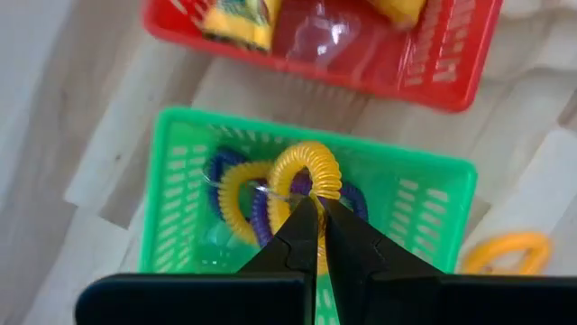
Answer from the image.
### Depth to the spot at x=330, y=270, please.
That's 8.9 centimeters.

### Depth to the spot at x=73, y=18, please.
That's 17.1 centimeters.

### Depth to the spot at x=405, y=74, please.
That's 18.2 centimeters.

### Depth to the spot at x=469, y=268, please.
That's 20.3 centimeters.

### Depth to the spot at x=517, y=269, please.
That's 20.7 centimeters.

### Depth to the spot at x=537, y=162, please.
That's 20.2 centimeters.

